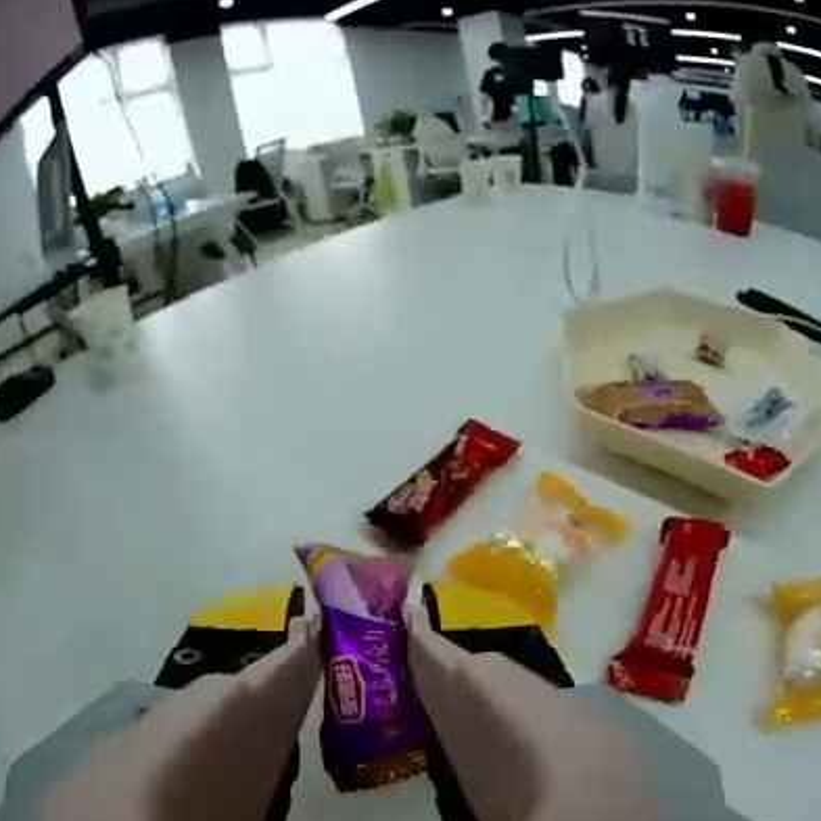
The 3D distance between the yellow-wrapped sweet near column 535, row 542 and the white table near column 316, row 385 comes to 21.4 cm.
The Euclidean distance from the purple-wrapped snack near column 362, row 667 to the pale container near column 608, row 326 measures 30.1 cm.
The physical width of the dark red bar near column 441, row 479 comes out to 2.8 cm.
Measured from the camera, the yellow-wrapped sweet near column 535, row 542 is 16.5 cm away.
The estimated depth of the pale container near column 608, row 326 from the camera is 30.0 cm.
